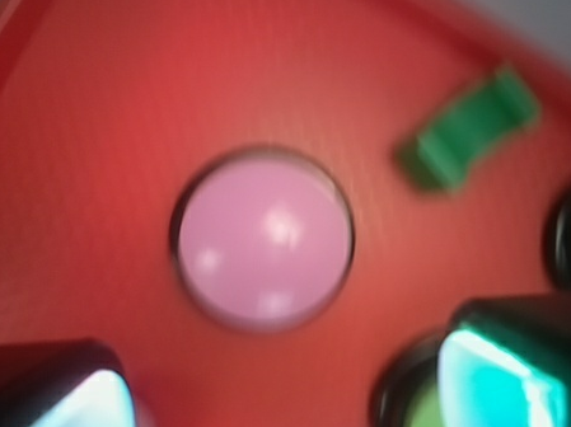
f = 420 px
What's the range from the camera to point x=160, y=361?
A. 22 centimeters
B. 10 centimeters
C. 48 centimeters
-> A
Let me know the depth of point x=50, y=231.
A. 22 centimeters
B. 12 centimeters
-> A
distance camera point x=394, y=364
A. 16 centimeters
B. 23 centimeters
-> B
